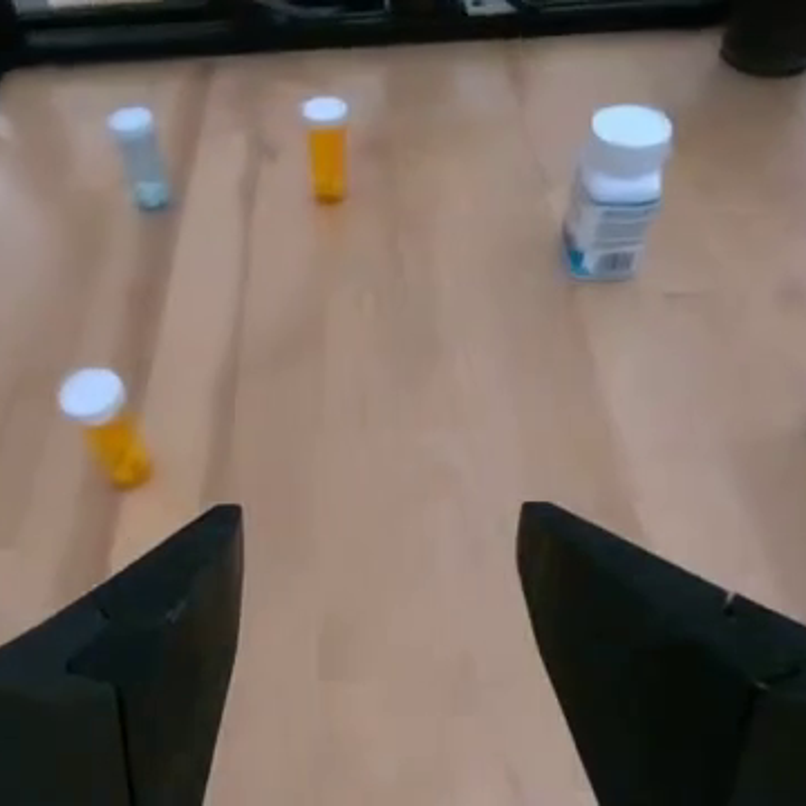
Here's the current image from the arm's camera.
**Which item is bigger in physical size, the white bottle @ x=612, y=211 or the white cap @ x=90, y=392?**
the white bottle

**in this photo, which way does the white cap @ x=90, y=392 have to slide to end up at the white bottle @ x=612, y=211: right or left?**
right

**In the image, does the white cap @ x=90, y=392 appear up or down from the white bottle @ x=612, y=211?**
down

